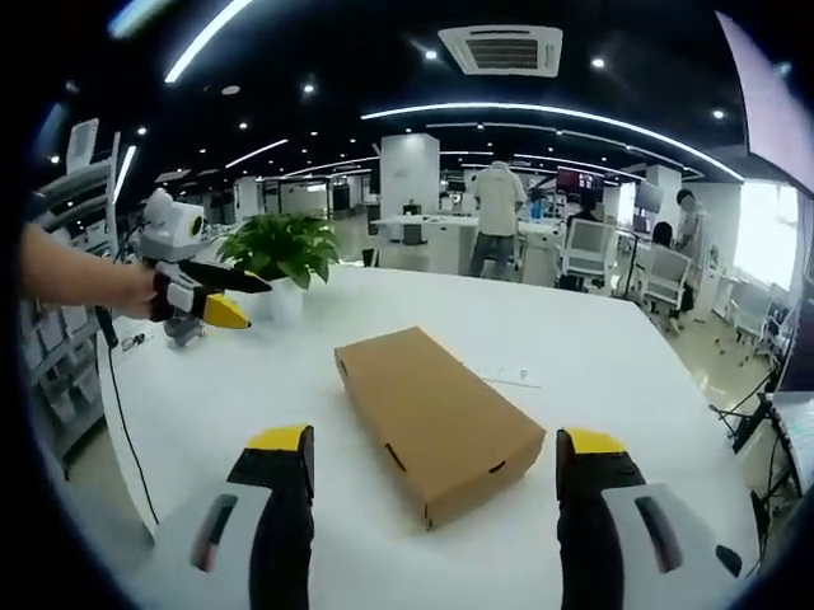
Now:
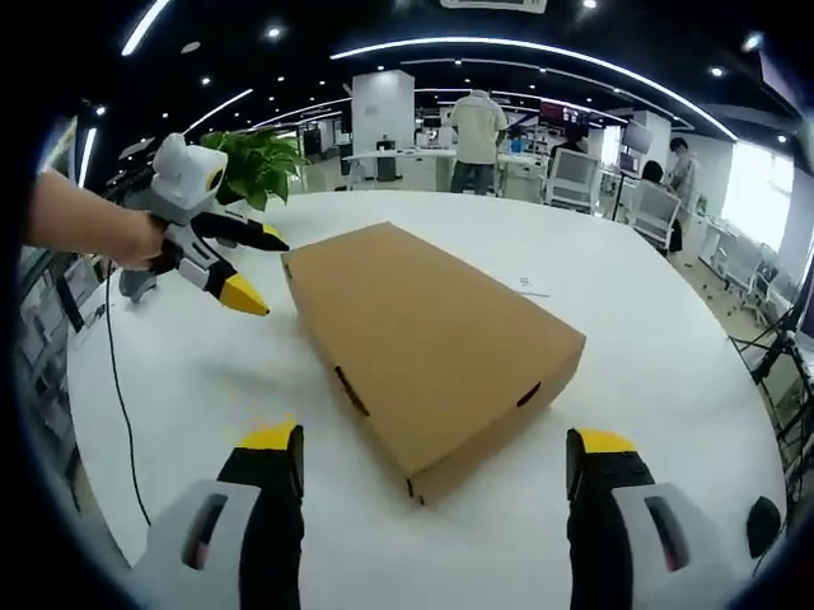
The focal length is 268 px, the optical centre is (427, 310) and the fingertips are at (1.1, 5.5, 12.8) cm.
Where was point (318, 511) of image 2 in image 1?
[341, 526]
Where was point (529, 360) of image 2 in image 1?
[503, 440]
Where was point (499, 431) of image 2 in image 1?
[483, 487]
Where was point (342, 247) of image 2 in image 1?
[381, 346]
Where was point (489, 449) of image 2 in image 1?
[478, 500]
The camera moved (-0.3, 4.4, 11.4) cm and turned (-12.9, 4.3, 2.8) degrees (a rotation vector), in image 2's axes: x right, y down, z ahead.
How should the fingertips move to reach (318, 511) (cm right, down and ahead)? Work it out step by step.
Match in image 1: (341, 526)
Lens distortion: too large to triangulate
Depth by eye ≈ 14.4 cm
Right of the camera ≈ -8.1 cm
Down from the camera ≈ 14.9 cm
Offset = (right, down, depth) − fingertips = (-8.1, 14.9, 14.4) − (1.1, 5.5, 12.8) = (-9.2, 9.4, 1.6) cm
Between the fingers? no
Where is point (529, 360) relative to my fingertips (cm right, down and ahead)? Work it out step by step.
Match in image 1: (503, 440)
Lens distortion: too large to triangulate
Depth by eye ≈ 15.1 cm
Right of the camera ≈ 6.1 cm
Down from the camera ≈ 3.0 cm
Offset = (right, down, depth) − fingertips = (6.1, 3.0, 15.1) − (1.1, 5.5, 12.8) = (5.0, -2.5, 2.3) cm
Between the fingers? no
